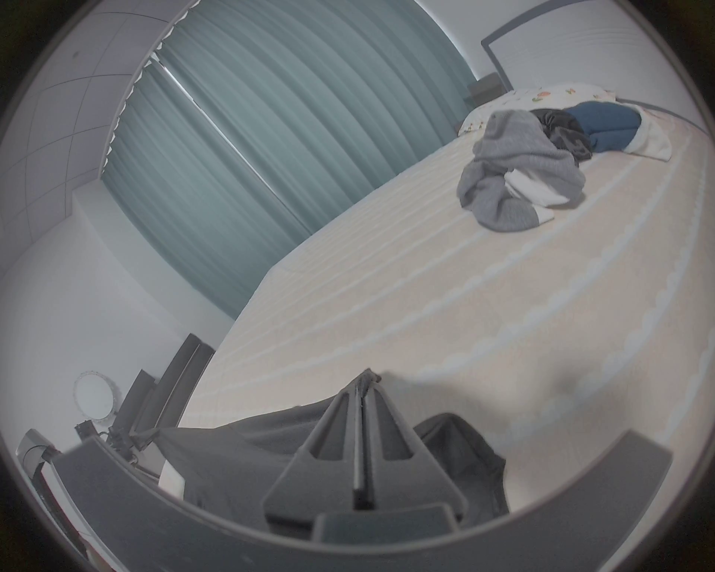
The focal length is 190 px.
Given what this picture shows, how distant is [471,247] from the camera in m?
0.245

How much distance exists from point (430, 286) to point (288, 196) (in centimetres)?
145.3

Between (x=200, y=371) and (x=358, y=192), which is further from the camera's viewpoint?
(x=200, y=371)

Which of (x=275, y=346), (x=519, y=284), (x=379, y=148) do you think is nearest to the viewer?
(x=519, y=284)

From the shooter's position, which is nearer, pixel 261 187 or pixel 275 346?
pixel 275 346

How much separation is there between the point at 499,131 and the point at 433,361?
1.212 feet

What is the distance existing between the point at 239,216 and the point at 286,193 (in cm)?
51.2

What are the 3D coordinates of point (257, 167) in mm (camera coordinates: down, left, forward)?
(-901, 762, 1229)

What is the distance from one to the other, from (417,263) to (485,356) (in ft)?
0.607

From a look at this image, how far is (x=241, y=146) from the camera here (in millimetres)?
1124

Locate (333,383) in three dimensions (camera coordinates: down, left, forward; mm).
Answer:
(128, 31, 235)

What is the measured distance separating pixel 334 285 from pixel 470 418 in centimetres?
37.5

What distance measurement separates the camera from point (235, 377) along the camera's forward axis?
1.475 ft

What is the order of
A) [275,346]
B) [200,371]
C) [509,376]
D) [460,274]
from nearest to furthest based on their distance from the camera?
[509,376]
[460,274]
[275,346]
[200,371]

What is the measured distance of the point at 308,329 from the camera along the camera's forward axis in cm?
38.4

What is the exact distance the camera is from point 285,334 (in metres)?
0.442

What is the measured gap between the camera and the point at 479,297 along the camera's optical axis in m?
0.188

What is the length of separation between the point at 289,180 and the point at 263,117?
1.680 ft

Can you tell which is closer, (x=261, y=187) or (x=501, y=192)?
(x=501, y=192)

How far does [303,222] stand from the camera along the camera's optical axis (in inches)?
58.06

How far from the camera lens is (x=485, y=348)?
0.489 ft

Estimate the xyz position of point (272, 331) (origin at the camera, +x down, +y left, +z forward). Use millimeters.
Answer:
(128, 240, 511)

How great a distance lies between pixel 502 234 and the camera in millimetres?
221
